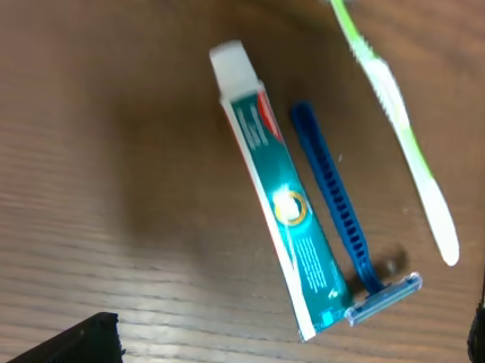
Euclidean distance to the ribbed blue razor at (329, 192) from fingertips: 9.9 centimetres.
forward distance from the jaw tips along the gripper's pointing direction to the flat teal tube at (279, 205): 7.9 centimetres.
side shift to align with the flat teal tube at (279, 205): Left 0.3 centimetres.
